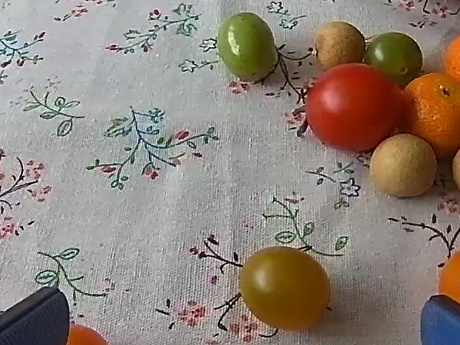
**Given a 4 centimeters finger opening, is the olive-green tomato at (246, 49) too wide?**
No.

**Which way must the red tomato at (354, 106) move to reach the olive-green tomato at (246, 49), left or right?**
left

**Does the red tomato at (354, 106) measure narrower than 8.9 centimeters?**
Yes.

